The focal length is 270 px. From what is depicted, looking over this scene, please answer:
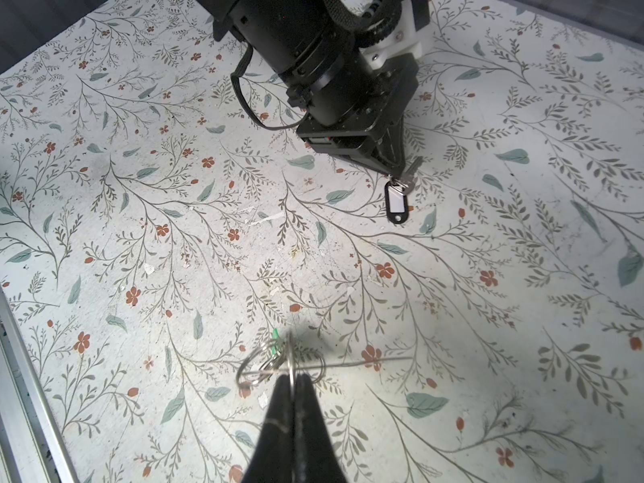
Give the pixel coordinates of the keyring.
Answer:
(278, 364)

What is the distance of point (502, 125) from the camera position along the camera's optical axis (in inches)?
12.70

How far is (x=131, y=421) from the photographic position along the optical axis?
0.233 m

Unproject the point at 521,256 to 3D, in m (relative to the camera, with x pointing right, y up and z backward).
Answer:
(0.182, -0.013, -0.271)

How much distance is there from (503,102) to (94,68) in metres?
0.604

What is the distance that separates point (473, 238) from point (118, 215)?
0.397 m

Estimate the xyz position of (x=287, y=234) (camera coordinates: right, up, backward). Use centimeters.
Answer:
(-4.0, 0.7, -28.9)

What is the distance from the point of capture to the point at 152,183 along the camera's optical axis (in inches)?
12.68

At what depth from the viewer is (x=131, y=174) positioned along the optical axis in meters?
0.329

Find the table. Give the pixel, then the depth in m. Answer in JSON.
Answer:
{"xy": [508, 292], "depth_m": 0.261}

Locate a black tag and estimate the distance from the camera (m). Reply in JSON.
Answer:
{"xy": [397, 203], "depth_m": 0.296}

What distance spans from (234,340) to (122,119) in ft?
1.135

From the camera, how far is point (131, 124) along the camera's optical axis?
0.359m

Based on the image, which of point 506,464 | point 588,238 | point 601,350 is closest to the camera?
point 506,464

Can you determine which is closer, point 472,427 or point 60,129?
point 472,427

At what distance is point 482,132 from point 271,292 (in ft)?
0.936

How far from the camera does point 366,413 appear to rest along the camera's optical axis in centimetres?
23.1

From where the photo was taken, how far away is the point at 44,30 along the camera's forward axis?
18.24 inches

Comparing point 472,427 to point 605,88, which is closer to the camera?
point 472,427

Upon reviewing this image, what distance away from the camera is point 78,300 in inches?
10.78
